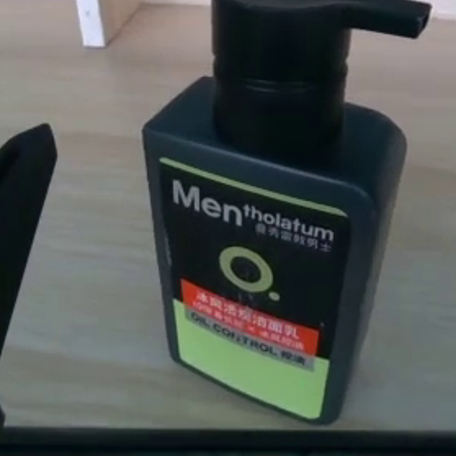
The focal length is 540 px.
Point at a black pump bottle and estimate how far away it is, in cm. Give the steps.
Position in the image: (273, 160)
Edges: (146, 158), (390, 212)
Size in the image = √((390 - 146)² + (212 - 158)²) = 250 px
True size ≈ 5.9 cm
Distance from the camera = focal length × true size / size in the image = 540 × 5.9 / 250 = 12.7 cm
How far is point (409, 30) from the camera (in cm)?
10.2
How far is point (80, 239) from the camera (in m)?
0.241
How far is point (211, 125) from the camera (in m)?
0.127
